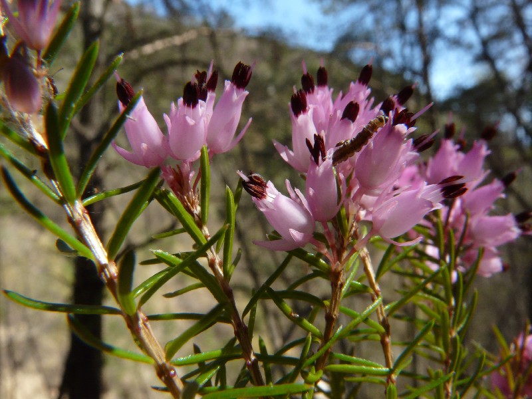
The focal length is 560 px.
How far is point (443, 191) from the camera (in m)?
0.049
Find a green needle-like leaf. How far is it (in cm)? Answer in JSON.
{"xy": [60, 306], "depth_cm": 3.9}
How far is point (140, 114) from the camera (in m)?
0.046
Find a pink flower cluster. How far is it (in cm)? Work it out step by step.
Location: (349, 166)
Endpoints: (257, 206), (429, 138)
Apparent size = sqrt((429 - 257)**2 + (206 - 138)**2) = 185 px
True size ~ 1.5 cm
Depth = focal length * true size / apparent size = 560 * 1.5 / 185 = 4.5 cm
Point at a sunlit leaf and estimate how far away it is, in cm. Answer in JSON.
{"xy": [132, 213], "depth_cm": 3.8}
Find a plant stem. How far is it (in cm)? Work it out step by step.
Location: (235, 316)
Endpoints: (203, 227), (260, 384)
Apparent size = sqrt((260 - 203)**2 + (384 - 227)**2) = 167 px
True size ~ 1.3 cm
Depth = focal length * true size / apparent size = 560 * 1.3 / 167 = 4.4 cm
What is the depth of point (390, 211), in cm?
4.6
